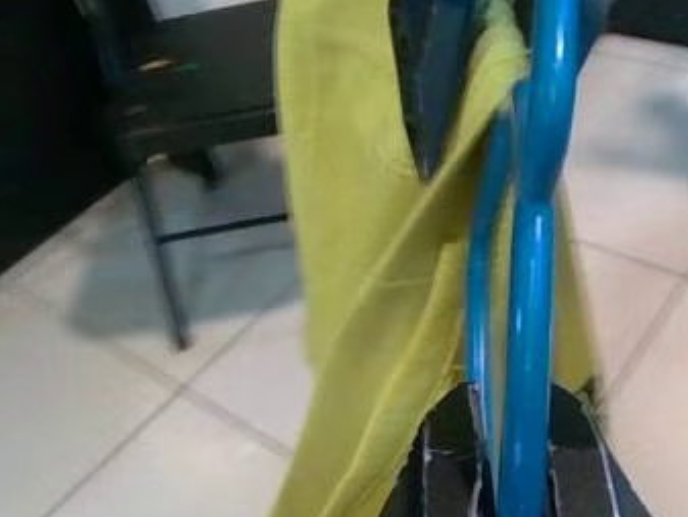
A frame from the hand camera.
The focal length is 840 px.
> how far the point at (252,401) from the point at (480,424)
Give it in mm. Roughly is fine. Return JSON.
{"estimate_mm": 1004}
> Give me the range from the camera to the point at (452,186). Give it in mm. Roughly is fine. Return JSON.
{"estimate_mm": 143}
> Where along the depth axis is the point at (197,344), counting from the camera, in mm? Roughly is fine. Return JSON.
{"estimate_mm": 1152}
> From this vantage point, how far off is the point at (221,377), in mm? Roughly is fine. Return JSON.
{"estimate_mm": 1103}
